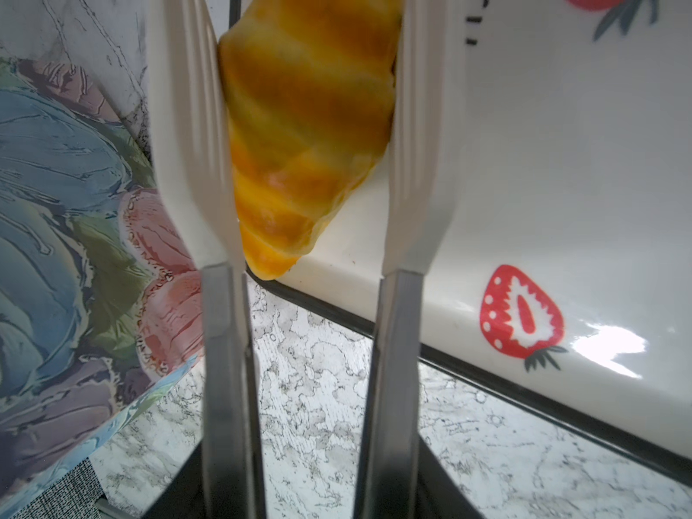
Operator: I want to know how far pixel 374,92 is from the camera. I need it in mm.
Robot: 94 mm.
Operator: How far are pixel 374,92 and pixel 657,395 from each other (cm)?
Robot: 15.2 cm.
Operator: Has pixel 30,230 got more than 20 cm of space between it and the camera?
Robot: No.
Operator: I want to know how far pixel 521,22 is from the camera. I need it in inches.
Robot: 4.3 in.
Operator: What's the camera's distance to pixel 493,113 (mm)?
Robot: 119 mm.
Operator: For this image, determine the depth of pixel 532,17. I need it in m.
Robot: 0.107 m.
